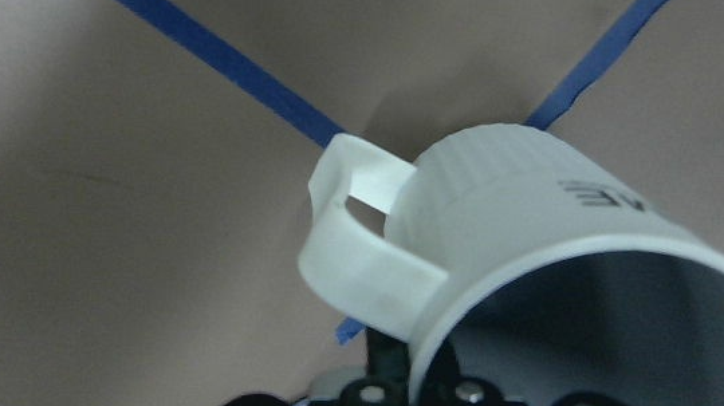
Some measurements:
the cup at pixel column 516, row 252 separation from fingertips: 5.5 centimeters
